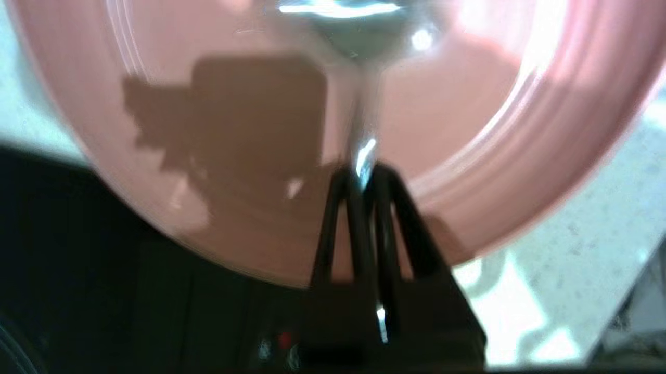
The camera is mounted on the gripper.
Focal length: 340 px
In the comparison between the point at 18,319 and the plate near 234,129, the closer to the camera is the plate near 234,129.
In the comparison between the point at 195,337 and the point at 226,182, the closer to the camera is the point at 226,182.
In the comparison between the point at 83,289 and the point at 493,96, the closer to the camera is the point at 493,96.
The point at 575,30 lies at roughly 0.107m from the camera.
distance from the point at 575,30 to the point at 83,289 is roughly 0.215m
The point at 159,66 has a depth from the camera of 0.115m.
